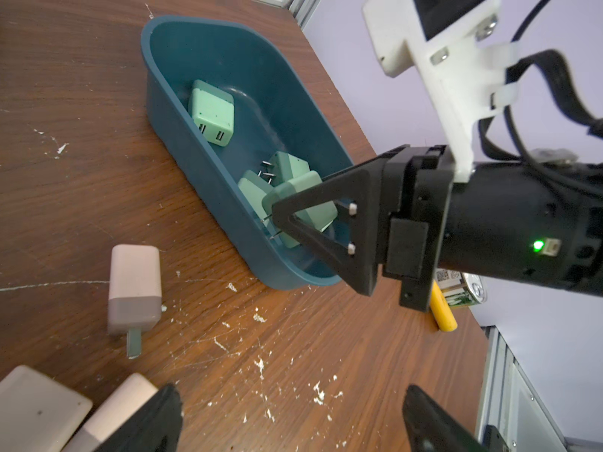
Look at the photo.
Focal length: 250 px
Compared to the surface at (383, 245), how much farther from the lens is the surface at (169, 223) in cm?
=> Approximately 8.1 cm.
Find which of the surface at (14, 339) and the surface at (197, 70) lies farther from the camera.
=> The surface at (197, 70), by depth.
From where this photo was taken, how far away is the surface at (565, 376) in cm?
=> The surface at (565, 376) sits about 50.7 cm away.
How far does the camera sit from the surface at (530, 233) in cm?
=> It's about 11.6 cm away.
